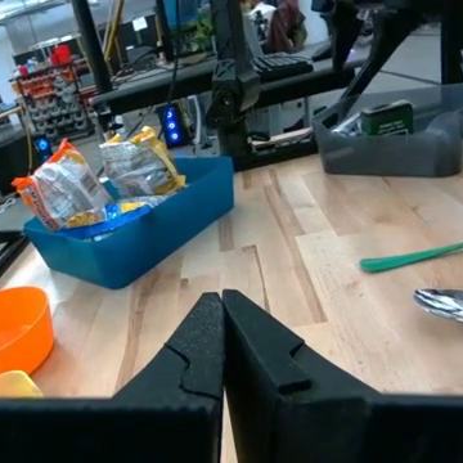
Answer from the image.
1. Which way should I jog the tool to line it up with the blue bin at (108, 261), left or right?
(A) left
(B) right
A
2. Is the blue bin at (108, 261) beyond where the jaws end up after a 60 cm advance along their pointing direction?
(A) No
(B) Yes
A
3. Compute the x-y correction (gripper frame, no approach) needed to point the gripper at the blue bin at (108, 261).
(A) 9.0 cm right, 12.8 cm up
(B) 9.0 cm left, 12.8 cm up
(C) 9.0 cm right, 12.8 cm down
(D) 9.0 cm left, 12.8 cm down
D
